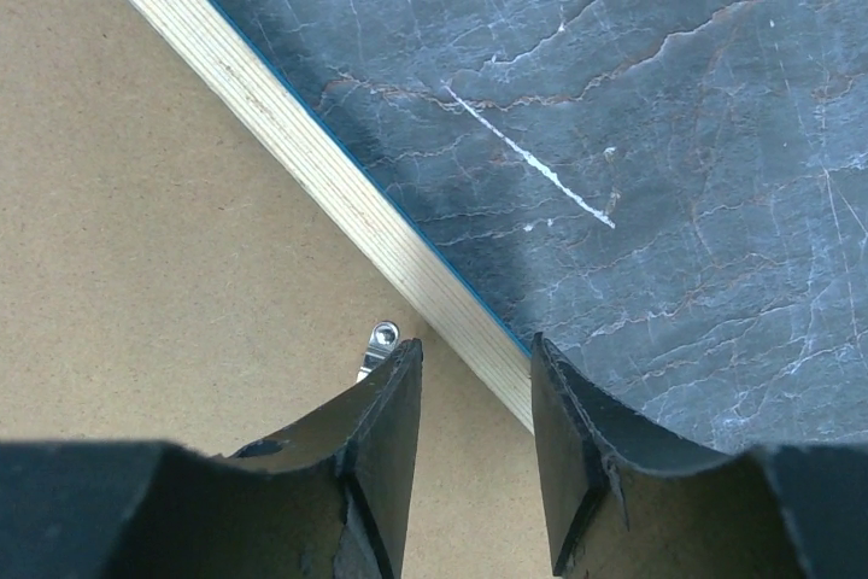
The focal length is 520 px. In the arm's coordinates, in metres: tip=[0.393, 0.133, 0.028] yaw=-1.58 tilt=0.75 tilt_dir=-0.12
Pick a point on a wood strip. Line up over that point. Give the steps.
Wood strip: pixel (200, 35)
Where the gripper would land: (472, 343)
Gap right in the picture ≈ -0.071 m
Gap up in the picture ≈ 0.084 m
Picture right, in the arm's axes = (cos(yaw), sin(yaw)) = (cos(-1.58), sin(-1.58)) = (-0.009, -1.000)
Picture up, in the arm's axes = (-sin(yaw), cos(yaw)) = (1.000, -0.009)
Move = gap right * picture right + gap up * picture up = -0.071 * (-0.009, -1.000) + 0.084 * (1.000, -0.009) = (0.085, 0.070) m
New position = tip + move = (0.393, 0.133) + (0.085, 0.070) = (0.478, 0.203) m
Distance to move = sqrt(0.085^2 + 0.070^2) = 0.110 m
Lined up to begin with (within 0.02 m)? 0.110 >= 0.02, so no
